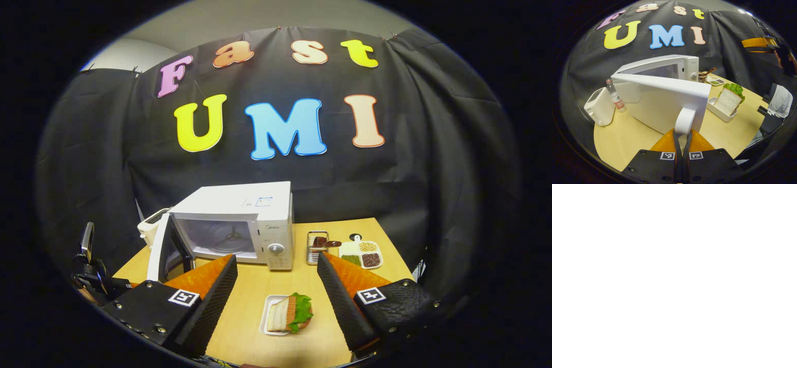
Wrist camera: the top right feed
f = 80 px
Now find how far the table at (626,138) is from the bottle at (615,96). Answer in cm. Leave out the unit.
26.7
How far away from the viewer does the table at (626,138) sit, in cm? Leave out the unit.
27.8
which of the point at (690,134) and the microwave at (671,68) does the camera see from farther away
microwave at (671,68)
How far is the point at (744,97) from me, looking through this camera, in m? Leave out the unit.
0.266
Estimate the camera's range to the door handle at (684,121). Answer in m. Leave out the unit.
0.111
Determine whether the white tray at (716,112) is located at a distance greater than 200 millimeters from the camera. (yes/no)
yes
